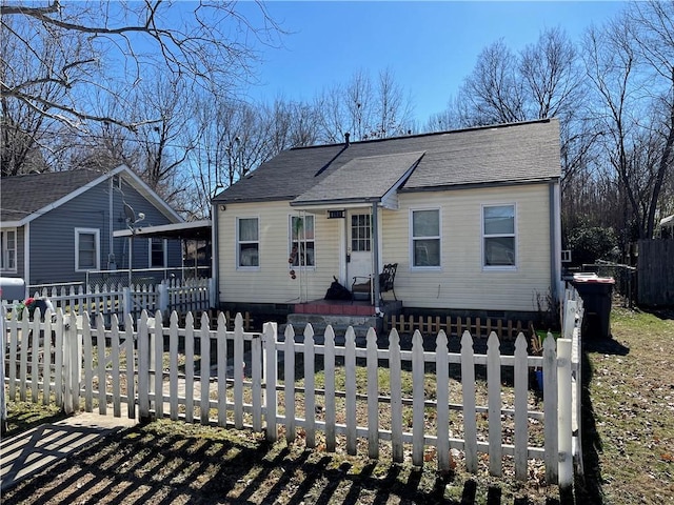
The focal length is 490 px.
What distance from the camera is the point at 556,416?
142 inches

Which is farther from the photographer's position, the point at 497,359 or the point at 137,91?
the point at 137,91

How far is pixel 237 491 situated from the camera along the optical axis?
3.62 meters

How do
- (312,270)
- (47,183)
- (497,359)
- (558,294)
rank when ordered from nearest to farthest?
1. (497,359)
2. (558,294)
3. (312,270)
4. (47,183)

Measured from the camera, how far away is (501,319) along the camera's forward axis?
11.1 metres

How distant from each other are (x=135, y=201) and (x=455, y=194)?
16.0 metres

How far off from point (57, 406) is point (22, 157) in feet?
31.2

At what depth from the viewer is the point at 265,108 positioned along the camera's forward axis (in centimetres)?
3641

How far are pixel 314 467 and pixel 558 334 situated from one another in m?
7.12

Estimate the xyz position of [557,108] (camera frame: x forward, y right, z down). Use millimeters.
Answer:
(29891, 13351, -8699)

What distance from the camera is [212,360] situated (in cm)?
871

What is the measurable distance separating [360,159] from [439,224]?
376cm

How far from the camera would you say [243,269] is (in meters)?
13.8

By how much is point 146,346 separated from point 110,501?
5.83 ft

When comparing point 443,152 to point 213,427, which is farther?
point 443,152

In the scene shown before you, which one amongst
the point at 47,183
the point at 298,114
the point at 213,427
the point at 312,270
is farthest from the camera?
the point at 298,114

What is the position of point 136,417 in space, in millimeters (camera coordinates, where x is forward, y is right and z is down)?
(5082, -2064, 1696)

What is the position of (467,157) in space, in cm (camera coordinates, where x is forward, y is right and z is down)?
(1273, 335, -246)

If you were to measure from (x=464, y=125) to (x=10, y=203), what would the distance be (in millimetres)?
26831

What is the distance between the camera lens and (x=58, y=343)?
17.8 feet

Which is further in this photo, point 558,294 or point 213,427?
point 558,294

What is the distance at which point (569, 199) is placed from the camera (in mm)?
30719

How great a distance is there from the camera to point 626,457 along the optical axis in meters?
4.27
